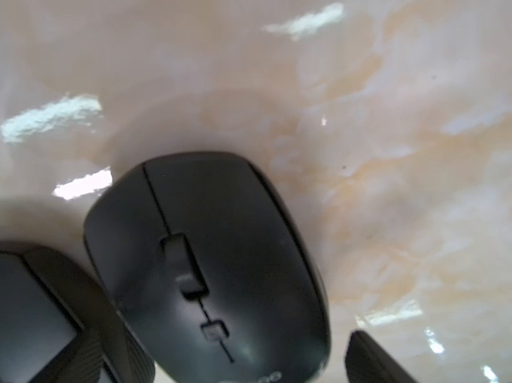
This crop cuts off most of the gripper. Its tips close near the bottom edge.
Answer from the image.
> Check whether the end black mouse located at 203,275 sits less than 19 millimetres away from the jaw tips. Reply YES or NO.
NO
